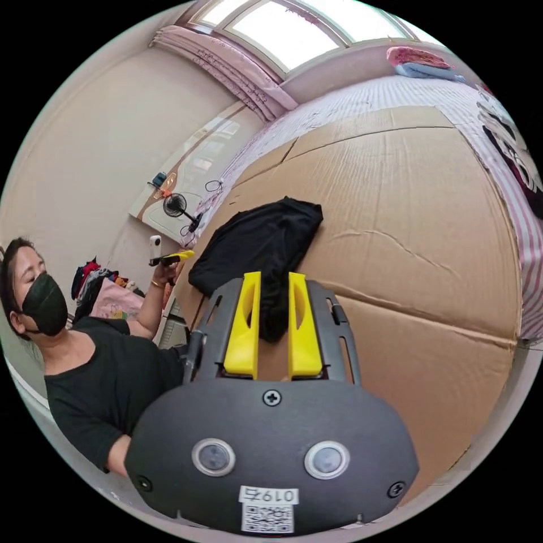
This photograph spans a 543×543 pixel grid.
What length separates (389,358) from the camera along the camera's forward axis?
0.476ft

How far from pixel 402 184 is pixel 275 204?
1.131 ft

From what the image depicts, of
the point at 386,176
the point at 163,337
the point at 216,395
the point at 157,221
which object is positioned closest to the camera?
the point at 216,395

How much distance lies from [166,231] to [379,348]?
71.67 inches

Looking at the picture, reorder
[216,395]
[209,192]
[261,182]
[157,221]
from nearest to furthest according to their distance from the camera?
[216,395]
[261,182]
[157,221]
[209,192]

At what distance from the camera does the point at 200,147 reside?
140.6 centimetres

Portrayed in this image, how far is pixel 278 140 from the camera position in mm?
1026

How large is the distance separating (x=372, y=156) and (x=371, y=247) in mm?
291

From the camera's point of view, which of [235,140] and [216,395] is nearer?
[216,395]

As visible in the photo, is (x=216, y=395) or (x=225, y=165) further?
(x=225, y=165)

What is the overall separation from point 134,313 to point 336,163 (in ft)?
5.36

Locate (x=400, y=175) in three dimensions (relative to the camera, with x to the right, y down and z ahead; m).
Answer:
(0.261, -0.204, 0.225)

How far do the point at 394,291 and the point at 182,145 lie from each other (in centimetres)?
224.2

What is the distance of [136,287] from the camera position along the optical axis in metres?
1.25

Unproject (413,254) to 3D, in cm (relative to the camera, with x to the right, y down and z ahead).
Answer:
(19.7, -2.9, 17.1)

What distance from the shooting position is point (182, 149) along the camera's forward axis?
1306mm

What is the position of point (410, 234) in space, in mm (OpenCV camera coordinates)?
(207, -61, 183)

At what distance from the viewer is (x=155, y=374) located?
313 mm

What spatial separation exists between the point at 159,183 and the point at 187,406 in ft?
6.36

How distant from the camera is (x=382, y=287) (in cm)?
18.8

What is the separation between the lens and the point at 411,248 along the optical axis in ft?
0.58

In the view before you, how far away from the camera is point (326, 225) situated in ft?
1.00

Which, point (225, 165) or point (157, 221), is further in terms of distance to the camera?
point (225, 165)
